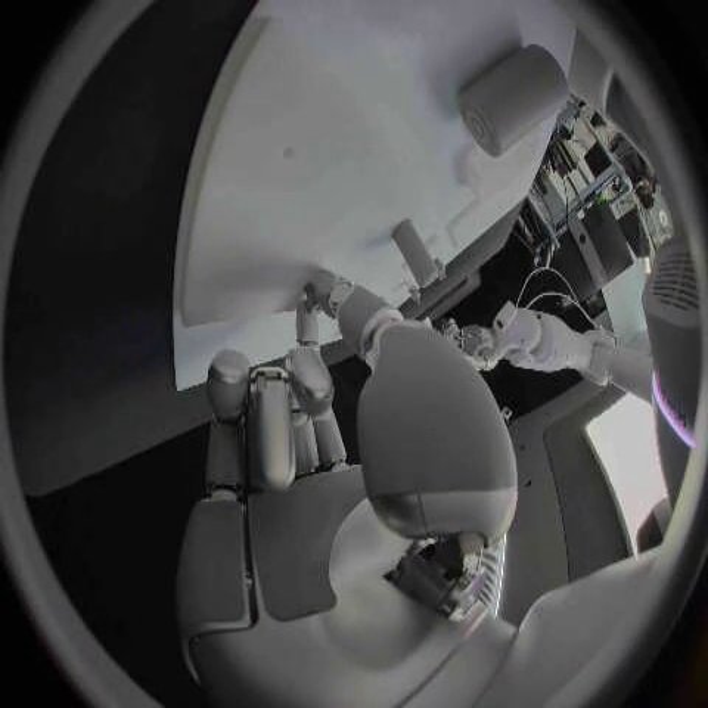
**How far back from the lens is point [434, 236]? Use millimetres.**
197mm.

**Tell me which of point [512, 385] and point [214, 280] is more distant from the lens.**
Point [512, 385].

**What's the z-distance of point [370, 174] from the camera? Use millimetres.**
83mm.

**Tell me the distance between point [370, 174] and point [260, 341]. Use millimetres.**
148mm.

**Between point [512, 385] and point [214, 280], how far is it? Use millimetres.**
3790mm.

